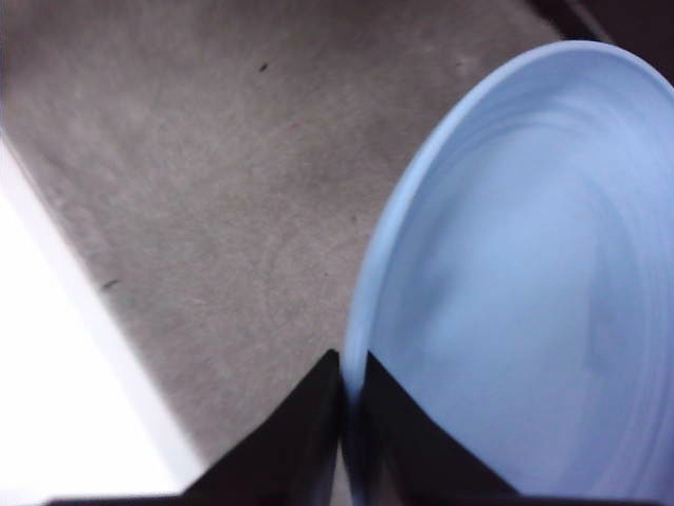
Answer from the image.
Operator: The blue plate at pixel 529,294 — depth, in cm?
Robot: 16.8 centimetres
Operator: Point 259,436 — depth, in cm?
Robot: 8.2 centimetres
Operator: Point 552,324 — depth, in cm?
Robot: 17.2 centimetres
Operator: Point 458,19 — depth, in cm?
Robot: 30.5 centimetres
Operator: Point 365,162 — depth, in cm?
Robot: 28.3 centimetres
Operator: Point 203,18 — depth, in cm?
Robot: 30.3 centimetres
